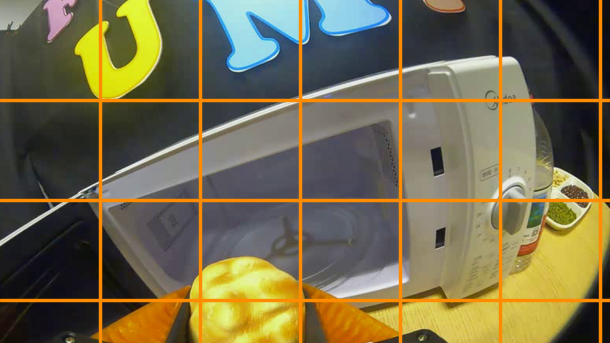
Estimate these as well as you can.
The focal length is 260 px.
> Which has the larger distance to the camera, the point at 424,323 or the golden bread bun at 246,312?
point at 424,323
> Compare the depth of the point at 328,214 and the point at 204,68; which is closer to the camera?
point at 328,214
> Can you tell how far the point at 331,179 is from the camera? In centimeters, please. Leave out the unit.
43
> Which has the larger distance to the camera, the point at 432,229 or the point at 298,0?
point at 298,0
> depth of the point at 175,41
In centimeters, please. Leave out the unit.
44
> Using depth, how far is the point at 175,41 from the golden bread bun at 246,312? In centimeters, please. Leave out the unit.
59
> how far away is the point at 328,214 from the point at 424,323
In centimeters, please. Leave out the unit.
23
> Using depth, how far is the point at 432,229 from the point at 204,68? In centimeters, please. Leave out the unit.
51
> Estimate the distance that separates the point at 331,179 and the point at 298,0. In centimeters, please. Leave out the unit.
41
